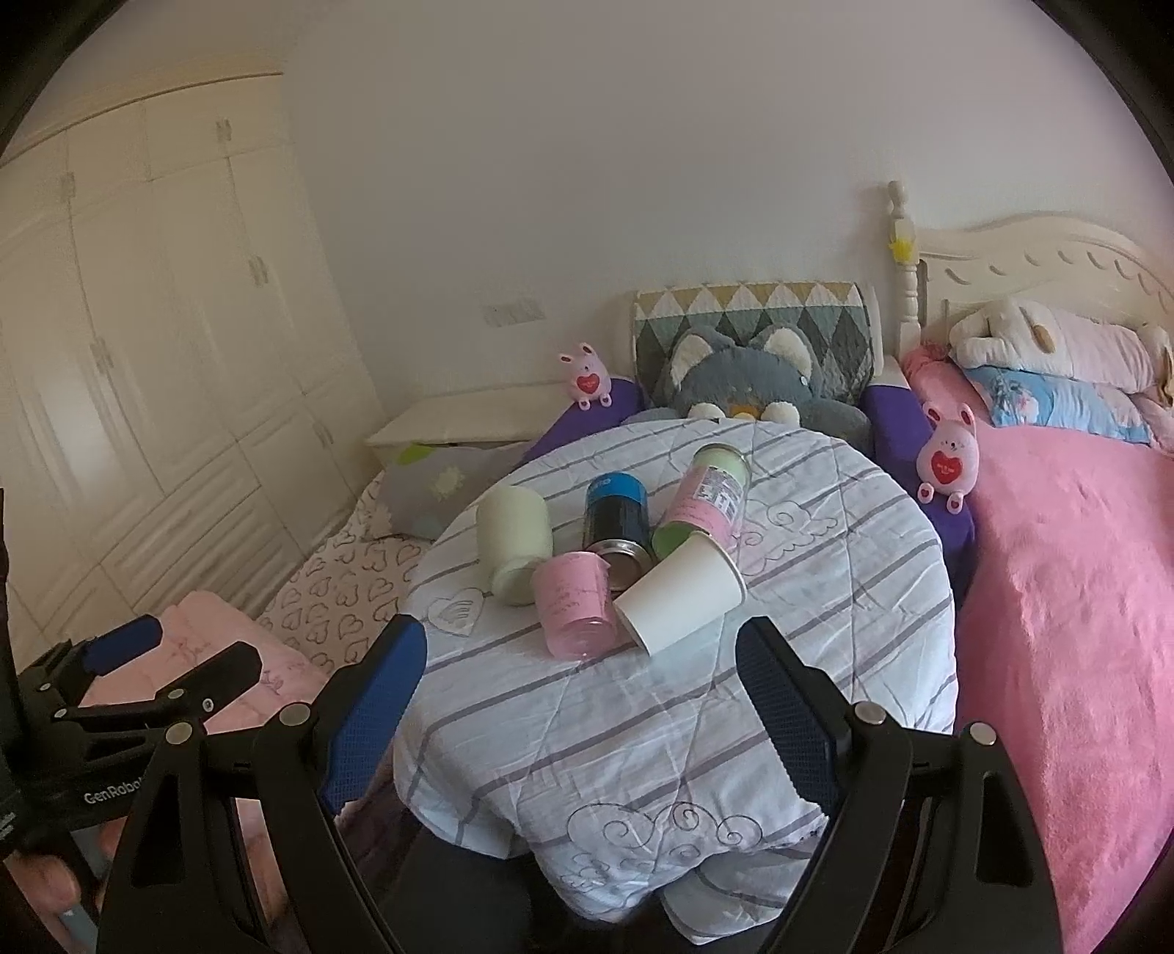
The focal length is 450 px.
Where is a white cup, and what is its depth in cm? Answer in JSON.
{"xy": [695, 584], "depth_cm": 32.0}
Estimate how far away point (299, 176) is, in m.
1.422
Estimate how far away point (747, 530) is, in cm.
43.1
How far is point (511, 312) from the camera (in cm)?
156.4
